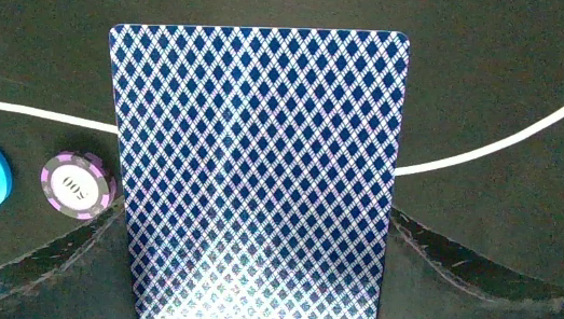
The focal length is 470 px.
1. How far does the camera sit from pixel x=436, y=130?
0.226m
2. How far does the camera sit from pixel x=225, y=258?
0.114m
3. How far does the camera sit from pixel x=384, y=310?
0.111m
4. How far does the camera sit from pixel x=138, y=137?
0.105m
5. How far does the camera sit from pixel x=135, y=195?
0.111m
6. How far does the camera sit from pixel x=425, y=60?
0.212m
